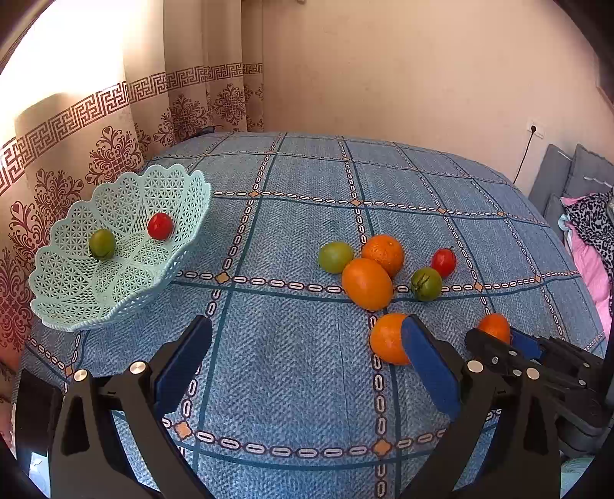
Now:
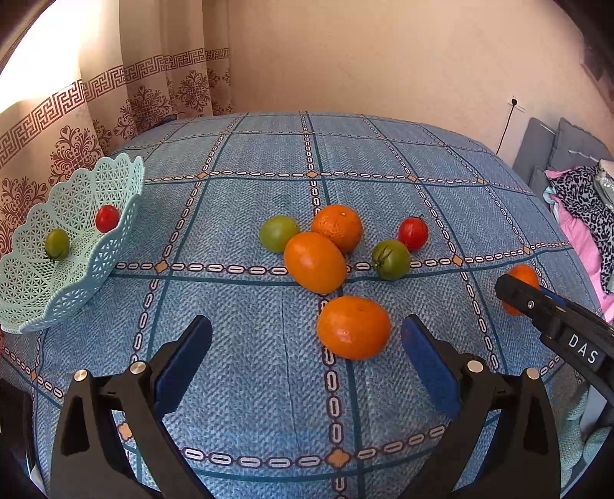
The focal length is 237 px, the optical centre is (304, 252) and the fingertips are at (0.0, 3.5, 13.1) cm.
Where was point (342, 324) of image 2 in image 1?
[391, 336]
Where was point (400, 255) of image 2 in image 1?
[435, 281]
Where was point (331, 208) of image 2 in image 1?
[379, 237]
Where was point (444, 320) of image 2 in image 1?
[467, 336]
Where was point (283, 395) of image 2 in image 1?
[339, 394]
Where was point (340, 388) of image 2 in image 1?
[385, 389]
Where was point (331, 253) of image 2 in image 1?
[382, 278]
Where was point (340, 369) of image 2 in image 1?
[385, 373]
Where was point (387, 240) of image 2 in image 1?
[423, 268]
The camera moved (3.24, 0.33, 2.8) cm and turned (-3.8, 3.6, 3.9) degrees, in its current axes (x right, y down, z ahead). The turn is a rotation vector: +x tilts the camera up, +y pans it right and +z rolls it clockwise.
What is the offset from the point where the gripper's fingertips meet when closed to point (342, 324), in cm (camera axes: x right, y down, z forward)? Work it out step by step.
Match in image 1: (391, 336)
Lens distortion: too large to triangulate
Depth by eye ≈ 11.8 cm
Right of the camera ≈ 2.0 cm
Down from the camera ≈ 3.8 cm
Offset = (right, down, depth) - fingertips = (2.0, 3.8, 11.8) - (0.0, 3.5, 13.1) = (2.0, 0.3, -1.3) cm
Is that point where the fingertips would close? yes
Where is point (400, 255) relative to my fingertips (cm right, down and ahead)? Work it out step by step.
Match in image 1: (435, 281)
Lens distortion: too large to triangulate
Depth by eye ≈ 15.6 cm
Right of the camera ≈ 6.7 cm
Down from the camera ≈ 0.2 cm
Offset = (right, down, depth) - fingertips = (6.7, 0.2, 15.6) - (0.0, 3.5, 13.1) = (6.7, -3.3, 2.5) cm
Is that point where the fingertips would close? no
